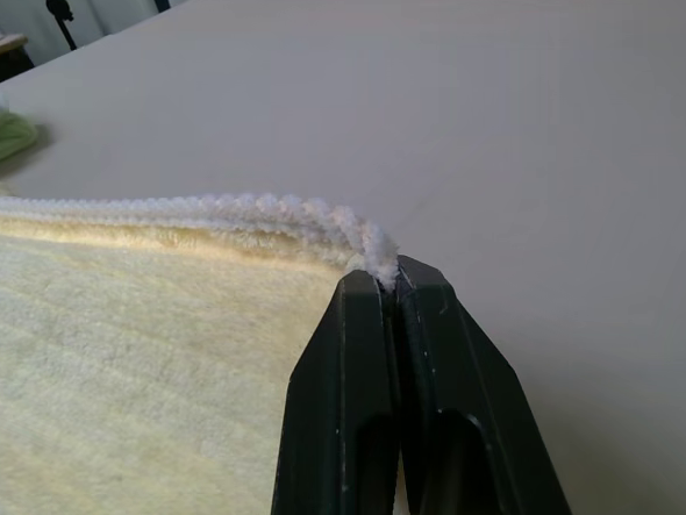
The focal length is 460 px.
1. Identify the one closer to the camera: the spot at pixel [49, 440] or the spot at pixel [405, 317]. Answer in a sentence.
The spot at pixel [405, 317] is closest.
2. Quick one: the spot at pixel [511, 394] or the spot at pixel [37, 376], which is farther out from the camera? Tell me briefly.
Farther: the spot at pixel [37, 376]
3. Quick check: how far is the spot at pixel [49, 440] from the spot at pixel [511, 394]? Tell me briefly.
146 mm or so.
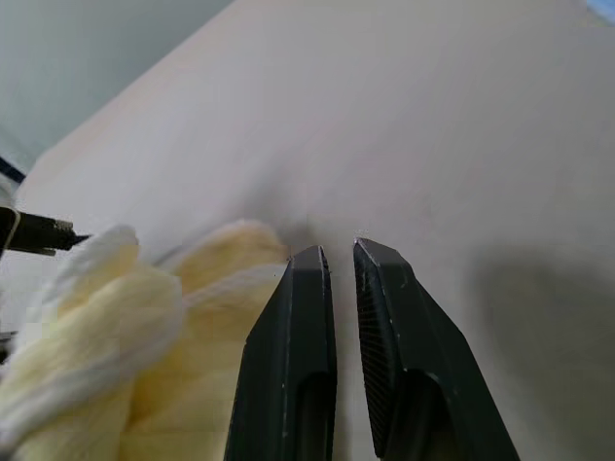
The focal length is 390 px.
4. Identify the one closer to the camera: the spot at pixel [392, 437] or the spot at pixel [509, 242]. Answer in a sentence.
The spot at pixel [392, 437] is closest.
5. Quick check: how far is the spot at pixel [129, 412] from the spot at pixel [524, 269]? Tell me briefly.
126 mm or so.
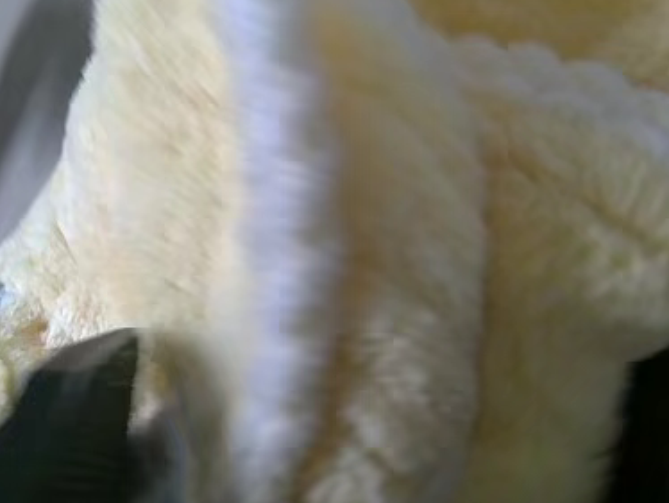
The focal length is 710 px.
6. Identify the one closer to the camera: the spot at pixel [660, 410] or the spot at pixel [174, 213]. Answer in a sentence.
The spot at pixel [660, 410] is closest.
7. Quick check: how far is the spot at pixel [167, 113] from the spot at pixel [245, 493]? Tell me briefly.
55 mm or so.
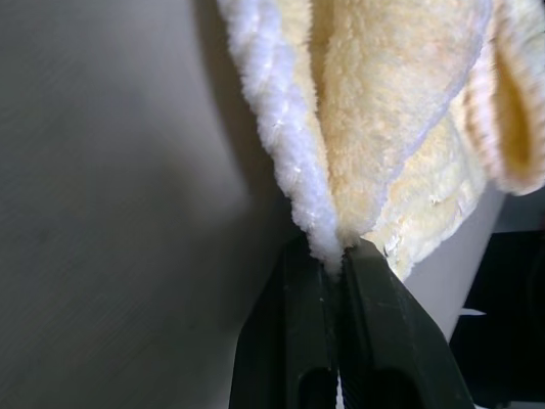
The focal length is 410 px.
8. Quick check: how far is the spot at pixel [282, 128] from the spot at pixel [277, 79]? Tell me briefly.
8 mm or so.
